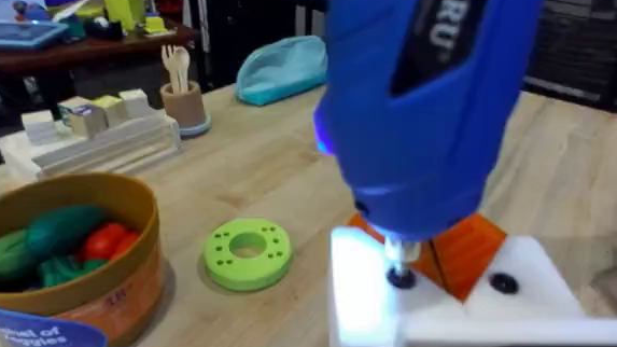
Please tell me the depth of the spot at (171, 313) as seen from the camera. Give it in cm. Approximately 34.6 cm.
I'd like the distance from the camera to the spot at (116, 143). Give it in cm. Depth: 51.1 cm.
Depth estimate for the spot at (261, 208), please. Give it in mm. 475 mm or so.
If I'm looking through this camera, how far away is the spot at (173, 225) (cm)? The depth is 44.2 cm.
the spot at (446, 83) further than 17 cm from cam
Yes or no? No.
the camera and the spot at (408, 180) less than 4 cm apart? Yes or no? No.
